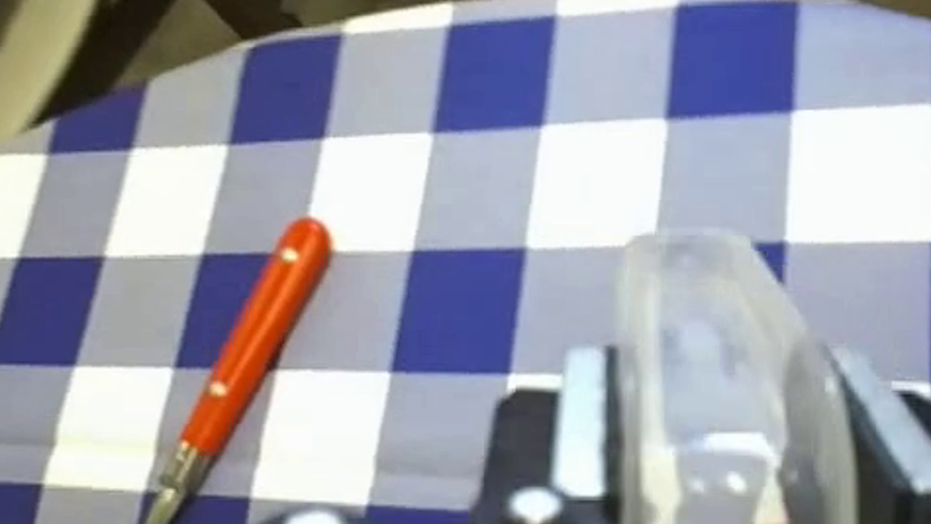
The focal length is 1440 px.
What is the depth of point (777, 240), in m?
0.449
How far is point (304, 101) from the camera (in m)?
0.551
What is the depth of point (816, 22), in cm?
47.6
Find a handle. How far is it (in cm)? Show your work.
Pixel: (302, 250)
Opposite edges: (196, 450), (318, 221)
Size in the image = √((318 - 196)² + (450 - 221)²) = 259 px
Actual size ≈ 9.0 cm
Depth = focal length × actual size / size in the image = 1440 × 9.0 / 259 = 50.0 cm
